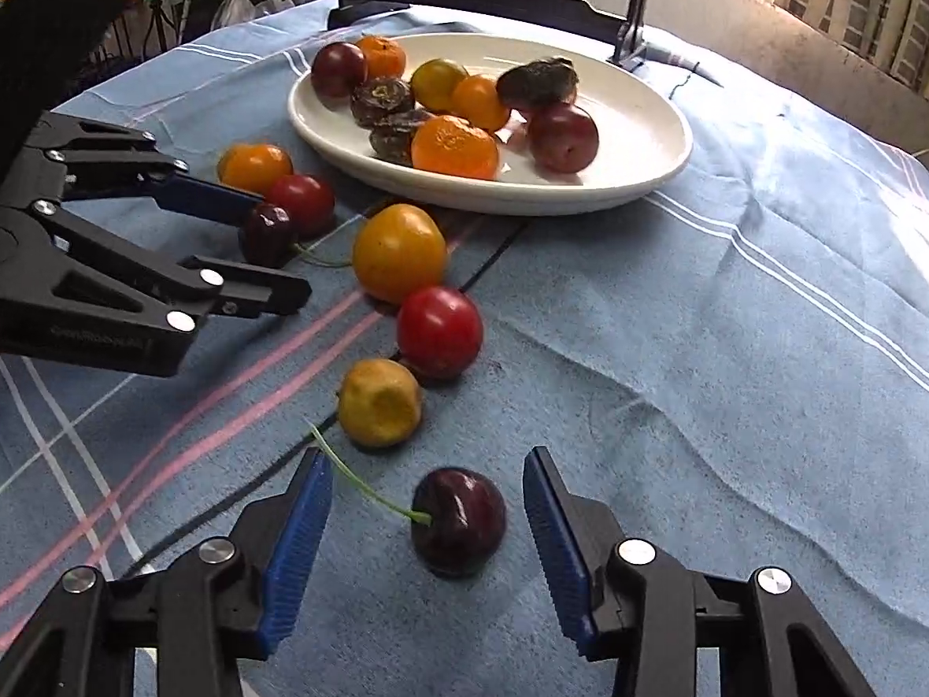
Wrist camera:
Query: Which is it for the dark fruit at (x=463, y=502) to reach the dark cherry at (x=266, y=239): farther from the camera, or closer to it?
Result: farther
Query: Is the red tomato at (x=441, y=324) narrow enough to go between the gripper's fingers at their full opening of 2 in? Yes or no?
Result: yes
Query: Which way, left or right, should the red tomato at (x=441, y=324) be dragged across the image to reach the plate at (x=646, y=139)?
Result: right
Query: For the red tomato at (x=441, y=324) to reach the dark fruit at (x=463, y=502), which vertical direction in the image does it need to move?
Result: down
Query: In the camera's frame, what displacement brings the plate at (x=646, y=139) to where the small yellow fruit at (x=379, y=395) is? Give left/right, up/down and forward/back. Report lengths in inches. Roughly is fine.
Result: 6 in left; 6 in down; 5 in back
